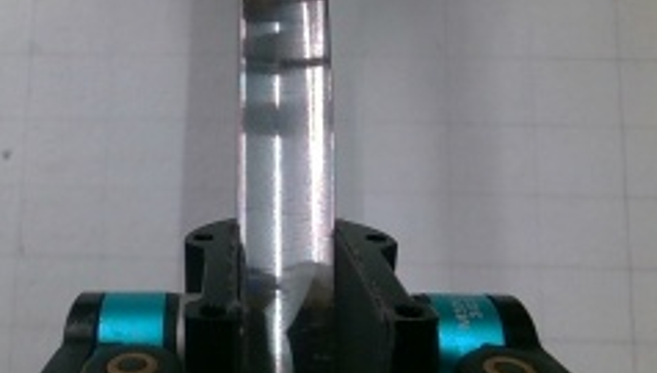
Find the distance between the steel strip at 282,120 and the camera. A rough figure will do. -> 10 centimeters
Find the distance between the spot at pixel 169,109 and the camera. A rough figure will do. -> 17 centimeters
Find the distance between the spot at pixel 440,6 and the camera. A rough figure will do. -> 18 centimeters
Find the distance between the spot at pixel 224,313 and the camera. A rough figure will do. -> 7 centimeters
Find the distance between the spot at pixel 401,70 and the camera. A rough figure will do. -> 18 centimeters
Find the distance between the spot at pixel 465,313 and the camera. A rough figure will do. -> 8 centimeters
